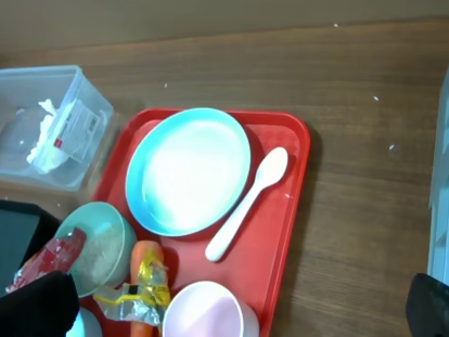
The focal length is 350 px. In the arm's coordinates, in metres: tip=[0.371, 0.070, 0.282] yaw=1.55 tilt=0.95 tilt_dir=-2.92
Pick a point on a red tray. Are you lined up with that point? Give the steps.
Red tray: pixel (247, 271)
Spot straight below the gripper: (338, 329)
Gap right in the image ≈ -0.092 m
Gap up in the image ≈ 0.061 m
Image right, in the arm's axes = (cos(yaw), sin(yaw)) = (cos(1.55), sin(1.55)) = (0.021, 1.000)
Image up, in the arm's axes = (-sin(yaw), cos(yaw)) = (-1.000, 0.021)
Move = gap right * image right + gap up * image up = -0.092 * (0.021, 1.000) + 0.061 * (-1.000, 0.021) = (-0.063, -0.091) m
New position = tip + move = (0.371, 0.070) + (-0.063, -0.091) = (0.308, -0.021) m
Distance to move = sqrt((-0.063)^2 + (-0.091)^2) = 0.111 m
Lined up (within 0.02 m)? 0.111 >= 0.02, so no
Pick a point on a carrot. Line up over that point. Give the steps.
Carrot: pixel (141, 329)
Spot straight below the gripper: (338, 329)
Gap right in the image ≈ -0.210 m
Gap up in the image ≈ 0.001 m
Image right, in the arm's axes = (cos(yaw), sin(yaw)) = (cos(1.55), sin(1.55)) = (0.021, 1.000)
Image up, in the arm's axes = (-sin(yaw), cos(yaw)) = (-1.000, 0.021)
Move = gap right * image right + gap up * image up = -0.210 * (0.021, 1.000) + 0.001 * (-1.000, 0.021) = (-0.005, -0.210) m
New position = tip + move = (0.371, 0.070) + (-0.005, -0.210) = (0.366, -0.140) m
Distance to move = sqrt((-0.005)^2 + (-0.210)^2) = 0.210 m
Already lined up (within 0.02 m)? 0.210 >= 0.02, so no
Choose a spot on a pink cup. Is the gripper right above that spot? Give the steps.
Pink cup: pixel (212, 323)
Spot straight below the gripper: (338, 329)
Gap right in the image ≈ -0.111 m
Gap up in the image ≈ 0.005 m
Image right, in the arm's axes = (cos(yaw), sin(yaw)) = (cos(1.55), sin(1.55)) = (0.021, 1.000)
Image up, in the arm's axes = (-sin(yaw), cos(yaw)) = (-1.000, 0.021)
Move = gap right * image right + gap up * image up = -0.111 * (0.021, 1.000) + 0.005 * (-1.000, 0.021) = (-0.007, -0.111) m
New position = tip + move = (0.371, 0.070) + (-0.007, -0.111) = (0.364, -0.041) m
Distance to move = sqrt((-0.007)^2 + (-0.111)^2) = 0.111 m
Lined up (within 0.02 m)? 0.111 >= 0.02, so no
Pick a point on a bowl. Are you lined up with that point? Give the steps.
Bowl: pixel (101, 266)
Spot straight below the gripper: (338, 329)
Gap right in the image ≈ -0.288 m
Gap up in the image ≈ 0.076 m
Image right, in the arm's axes = (cos(yaw), sin(yaw)) = (cos(1.55), sin(1.55)) = (0.021, 1.000)
Image up, in the arm's axes = (-sin(yaw), cos(yaw)) = (-1.000, 0.021)
Move = gap right * image right + gap up * image up = -0.288 * (0.021, 1.000) + 0.076 * (-1.000, 0.021) = (-0.082, -0.286) m
New position = tip + move = (0.371, 0.070) + (-0.082, -0.286) = (0.289, -0.216) m
Distance to move = sqrt((-0.082)^2 + (-0.286)^2) = 0.298 m
Lined up (within 0.02 m)? 0.298 >= 0.02, so no
